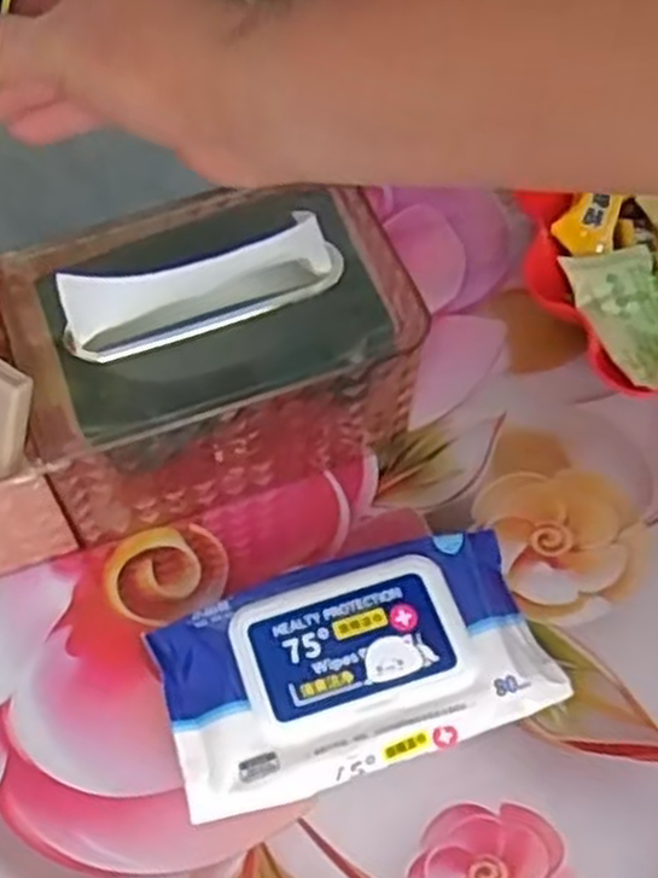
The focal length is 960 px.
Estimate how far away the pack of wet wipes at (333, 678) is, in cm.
41.3
